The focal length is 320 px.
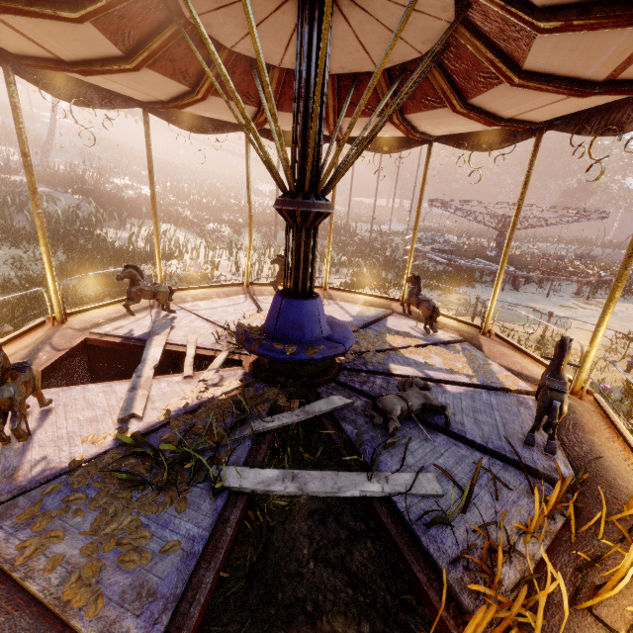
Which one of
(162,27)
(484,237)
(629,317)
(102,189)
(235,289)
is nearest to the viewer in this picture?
(162,27)

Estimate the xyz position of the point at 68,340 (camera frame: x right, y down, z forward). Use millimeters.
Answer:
(-3624, 354, 4629)

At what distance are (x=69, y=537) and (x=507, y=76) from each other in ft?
17.5

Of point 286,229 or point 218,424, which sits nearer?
point 218,424

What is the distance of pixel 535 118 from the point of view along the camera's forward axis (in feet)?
14.1

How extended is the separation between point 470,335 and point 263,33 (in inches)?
218

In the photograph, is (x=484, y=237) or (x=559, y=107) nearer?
(x=559, y=107)

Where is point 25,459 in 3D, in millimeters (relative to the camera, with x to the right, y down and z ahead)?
(-2403, 1179, 2611)

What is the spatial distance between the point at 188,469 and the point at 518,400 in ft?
12.9

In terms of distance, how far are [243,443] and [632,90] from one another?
501 centimetres

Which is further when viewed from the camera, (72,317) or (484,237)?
(484,237)

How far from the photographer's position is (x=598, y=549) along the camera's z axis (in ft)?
7.16

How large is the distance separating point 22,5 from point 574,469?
610 cm

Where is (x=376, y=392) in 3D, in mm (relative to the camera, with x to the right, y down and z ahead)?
(753, 952, 3980)

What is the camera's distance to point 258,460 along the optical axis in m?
2.84

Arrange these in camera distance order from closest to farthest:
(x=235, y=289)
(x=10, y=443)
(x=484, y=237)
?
(x=10, y=443)
(x=235, y=289)
(x=484, y=237)

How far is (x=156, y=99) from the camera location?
16.0 feet

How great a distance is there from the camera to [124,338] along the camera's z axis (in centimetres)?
489

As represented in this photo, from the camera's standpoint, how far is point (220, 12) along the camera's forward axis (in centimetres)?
337

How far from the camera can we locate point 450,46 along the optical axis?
135 inches

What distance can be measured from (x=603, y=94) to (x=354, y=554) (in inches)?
192

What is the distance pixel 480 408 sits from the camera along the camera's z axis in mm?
3822

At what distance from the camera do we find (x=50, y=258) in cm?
458
